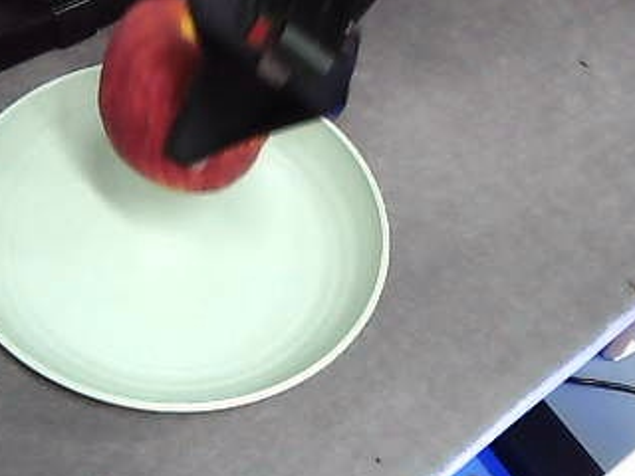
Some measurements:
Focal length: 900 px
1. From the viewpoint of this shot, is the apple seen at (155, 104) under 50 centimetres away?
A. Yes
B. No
A
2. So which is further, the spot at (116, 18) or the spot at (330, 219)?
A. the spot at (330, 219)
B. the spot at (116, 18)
B
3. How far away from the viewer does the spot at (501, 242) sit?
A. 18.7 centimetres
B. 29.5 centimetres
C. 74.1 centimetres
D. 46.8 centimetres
D
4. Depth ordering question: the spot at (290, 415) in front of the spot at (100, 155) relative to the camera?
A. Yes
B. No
A
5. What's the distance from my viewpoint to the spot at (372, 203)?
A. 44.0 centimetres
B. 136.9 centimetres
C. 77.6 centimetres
A
